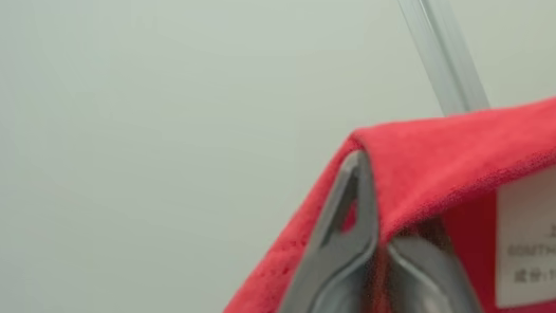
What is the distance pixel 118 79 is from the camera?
0.695 meters

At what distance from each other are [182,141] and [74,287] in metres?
0.218

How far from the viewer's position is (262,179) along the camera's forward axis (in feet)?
2.224

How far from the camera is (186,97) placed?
691 mm

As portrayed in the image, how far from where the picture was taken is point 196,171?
682 mm

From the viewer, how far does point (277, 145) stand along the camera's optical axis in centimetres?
68.2

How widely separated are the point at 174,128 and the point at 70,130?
0.127 meters

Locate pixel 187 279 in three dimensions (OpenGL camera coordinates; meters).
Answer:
(-0.109, -0.152, -0.670)

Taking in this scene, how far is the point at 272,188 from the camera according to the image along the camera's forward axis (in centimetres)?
67.6

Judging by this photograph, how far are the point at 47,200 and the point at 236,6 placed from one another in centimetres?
33.9

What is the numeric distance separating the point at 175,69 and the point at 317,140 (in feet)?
0.670

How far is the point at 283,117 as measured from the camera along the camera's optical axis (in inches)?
26.95

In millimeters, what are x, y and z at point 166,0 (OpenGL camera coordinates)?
(-143, 206, -703)

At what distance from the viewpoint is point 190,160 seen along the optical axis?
2.242ft

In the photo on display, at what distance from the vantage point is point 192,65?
2.277ft

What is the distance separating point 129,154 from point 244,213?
16.1 centimetres

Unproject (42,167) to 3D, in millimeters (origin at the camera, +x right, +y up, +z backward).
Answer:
(-286, -12, -688)

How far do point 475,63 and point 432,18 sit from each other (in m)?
0.087
